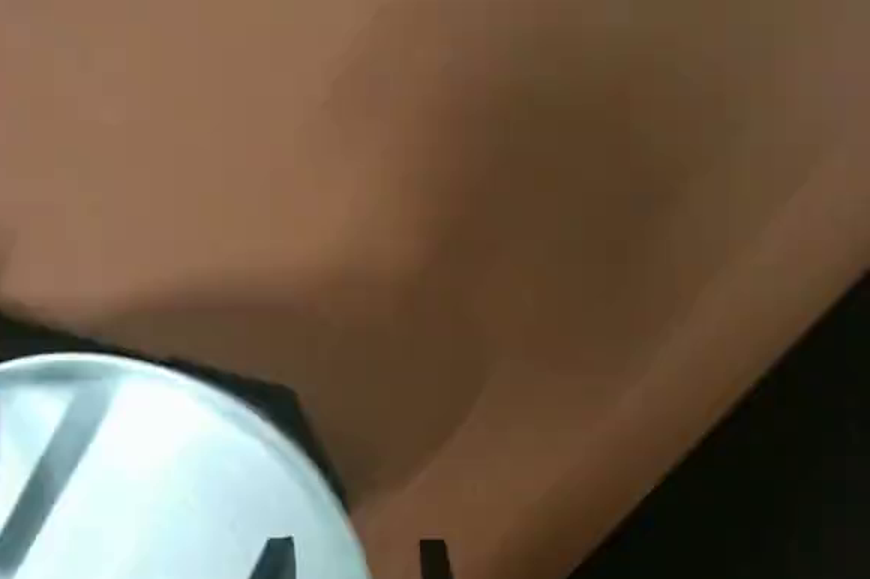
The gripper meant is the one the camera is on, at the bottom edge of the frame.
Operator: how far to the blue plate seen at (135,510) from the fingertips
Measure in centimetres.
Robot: 12.8 cm.
